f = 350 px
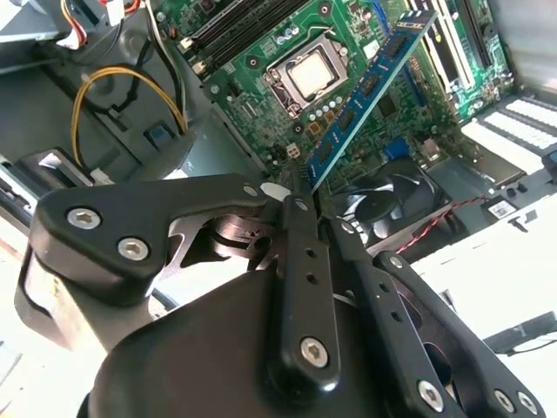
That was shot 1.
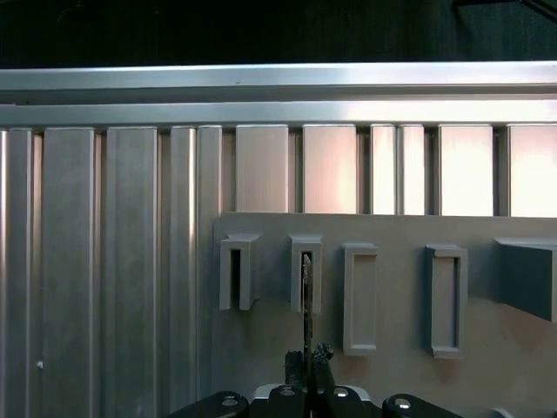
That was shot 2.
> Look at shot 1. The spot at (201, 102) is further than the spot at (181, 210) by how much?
About 243 mm.
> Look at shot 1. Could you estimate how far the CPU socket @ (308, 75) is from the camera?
About 312 mm.
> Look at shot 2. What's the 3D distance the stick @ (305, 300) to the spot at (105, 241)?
About 125 mm.
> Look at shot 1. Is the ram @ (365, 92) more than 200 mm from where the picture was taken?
Nope.
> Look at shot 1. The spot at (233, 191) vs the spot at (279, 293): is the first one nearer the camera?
Nope.
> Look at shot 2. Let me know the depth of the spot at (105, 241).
About 206 mm.
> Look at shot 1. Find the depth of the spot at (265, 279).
About 90 mm.
